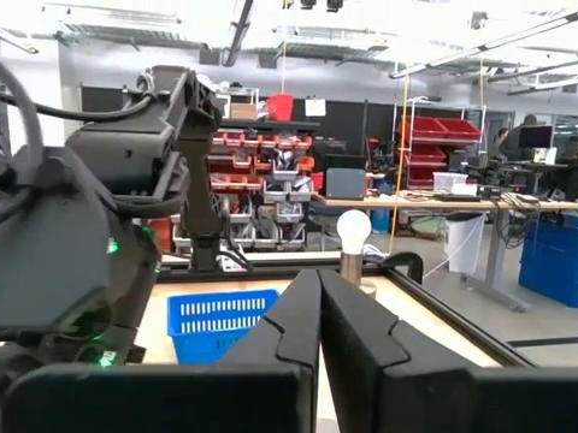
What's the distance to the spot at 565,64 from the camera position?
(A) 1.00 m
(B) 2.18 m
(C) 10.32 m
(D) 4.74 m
(D) 4.74 m
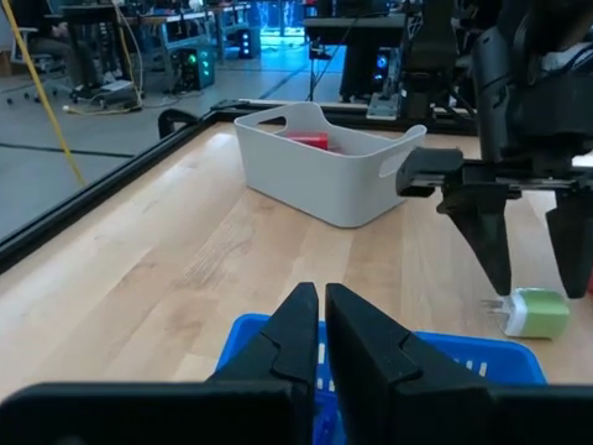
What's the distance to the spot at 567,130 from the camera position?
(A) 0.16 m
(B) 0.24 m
(B) 0.24 m
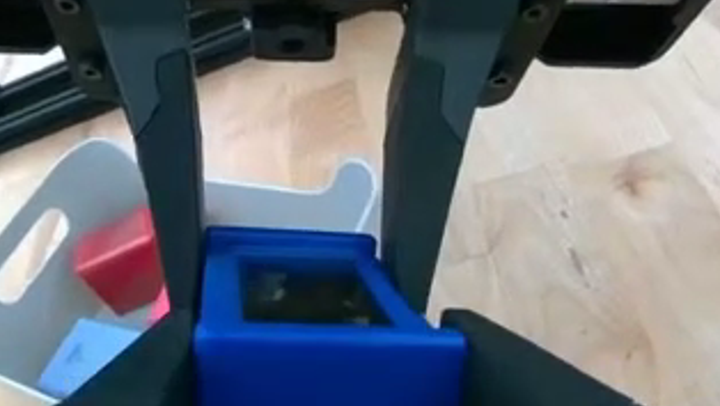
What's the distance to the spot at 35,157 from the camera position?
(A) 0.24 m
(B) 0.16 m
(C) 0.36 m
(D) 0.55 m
(D) 0.55 m
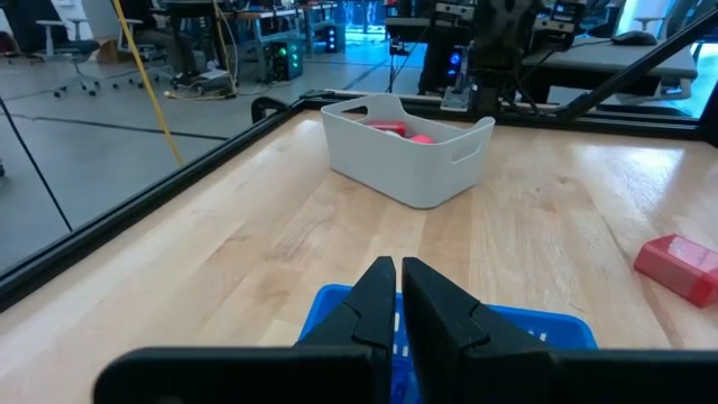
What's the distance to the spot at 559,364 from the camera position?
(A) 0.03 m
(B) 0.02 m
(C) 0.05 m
(A) 0.03 m
